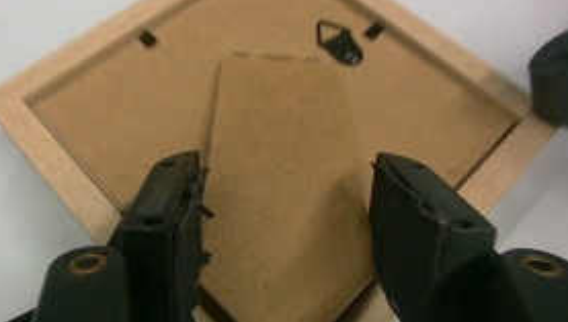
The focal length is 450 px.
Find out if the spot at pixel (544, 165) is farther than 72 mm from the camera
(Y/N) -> Y
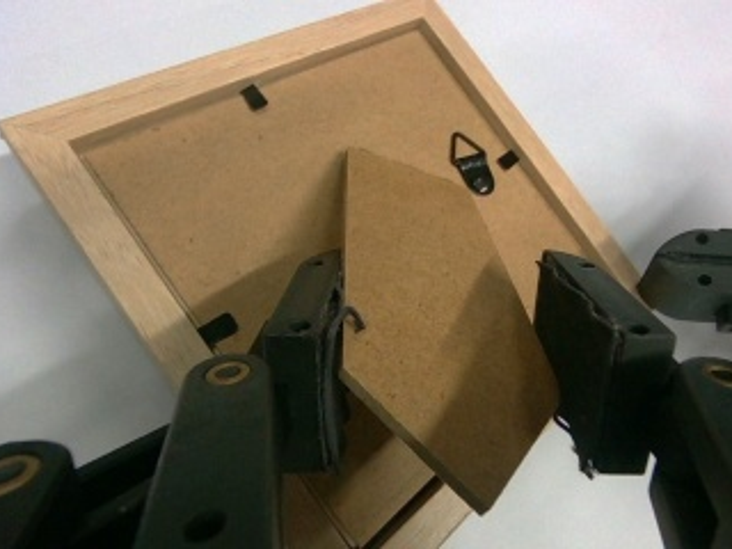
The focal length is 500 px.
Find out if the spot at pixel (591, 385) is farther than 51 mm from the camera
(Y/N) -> Y
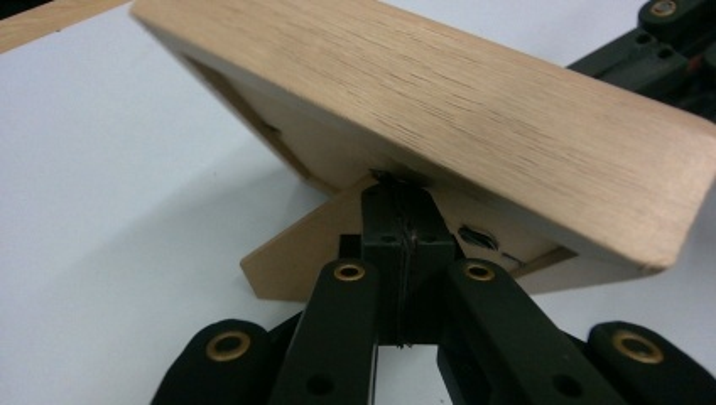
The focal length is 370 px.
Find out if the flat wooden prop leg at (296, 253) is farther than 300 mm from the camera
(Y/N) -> N
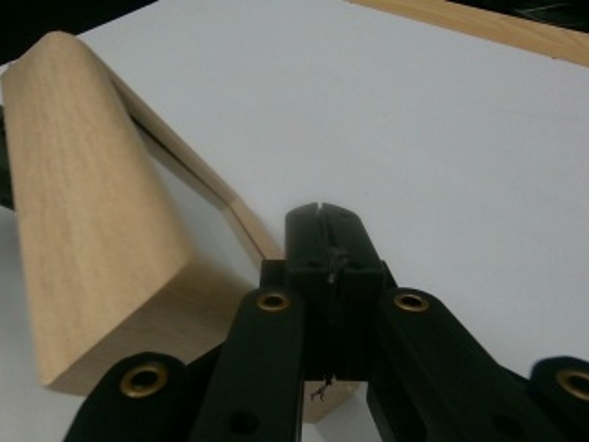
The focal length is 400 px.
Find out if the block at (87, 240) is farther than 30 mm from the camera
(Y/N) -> Y
